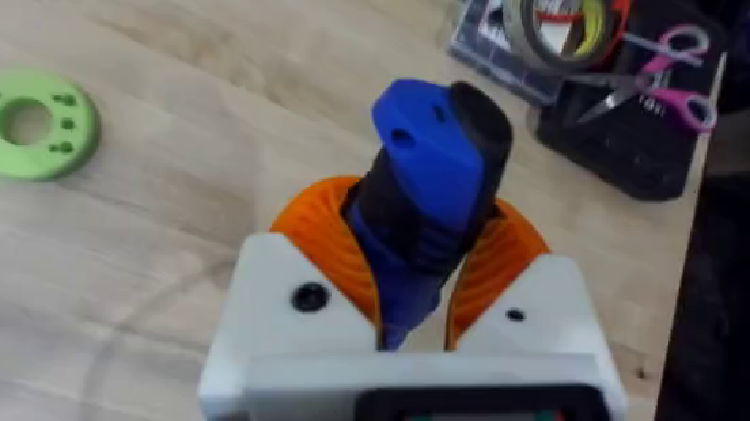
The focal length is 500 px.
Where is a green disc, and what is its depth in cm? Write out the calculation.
Pixel: (14, 88)
Endpoints: (33, 71), (33, 179)
Apparent size = 179 - 71 = 108 px
True size ~ 8.5 cm
Depth = focal length * true size / apparent size = 500 * 8.5 / 108 = 39.4 cm
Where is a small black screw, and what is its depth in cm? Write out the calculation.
Pixel: (310, 298)
Endpoints: (292, 297), (329, 297)
Apparent size = 329 - 292 = 37 px
True size ~ 1.1 cm
Depth = focal length * true size / apparent size = 500 * 1.1 / 37 = 14.9 cm
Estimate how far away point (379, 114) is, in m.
0.165
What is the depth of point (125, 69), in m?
0.427
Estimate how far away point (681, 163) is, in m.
0.538
